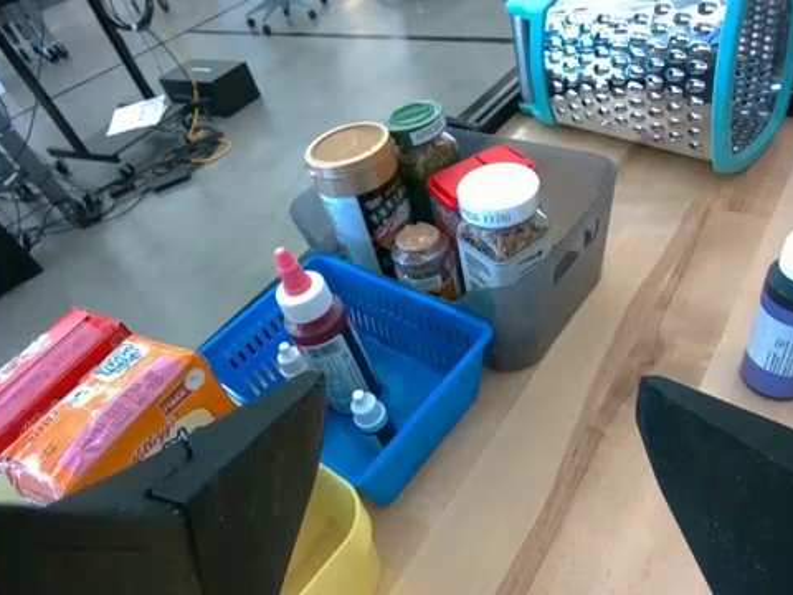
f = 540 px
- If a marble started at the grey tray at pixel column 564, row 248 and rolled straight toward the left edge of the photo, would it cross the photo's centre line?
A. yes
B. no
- A.
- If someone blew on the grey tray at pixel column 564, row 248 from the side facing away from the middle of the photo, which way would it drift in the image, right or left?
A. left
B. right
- A.
